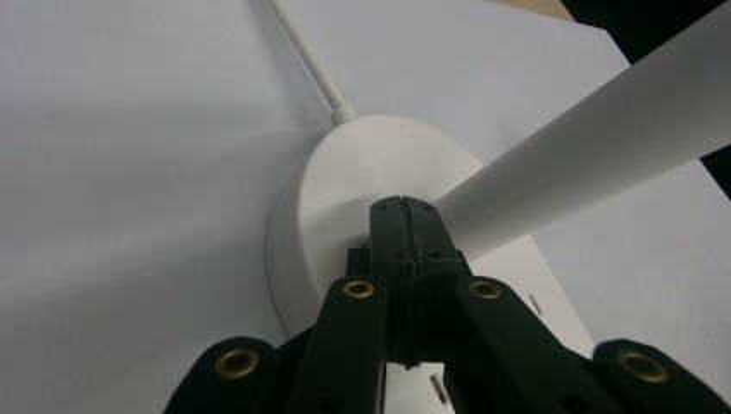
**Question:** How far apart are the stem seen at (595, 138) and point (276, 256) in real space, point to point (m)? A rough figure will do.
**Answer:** 0.09 m

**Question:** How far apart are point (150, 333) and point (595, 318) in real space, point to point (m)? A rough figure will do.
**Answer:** 0.21 m

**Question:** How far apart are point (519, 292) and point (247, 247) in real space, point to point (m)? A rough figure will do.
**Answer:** 0.10 m

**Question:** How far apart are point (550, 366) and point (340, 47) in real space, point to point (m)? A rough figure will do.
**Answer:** 0.18 m

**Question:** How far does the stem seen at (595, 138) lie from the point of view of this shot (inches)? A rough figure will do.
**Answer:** 3 in

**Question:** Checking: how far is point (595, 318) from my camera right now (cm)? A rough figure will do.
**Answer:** 20 cm

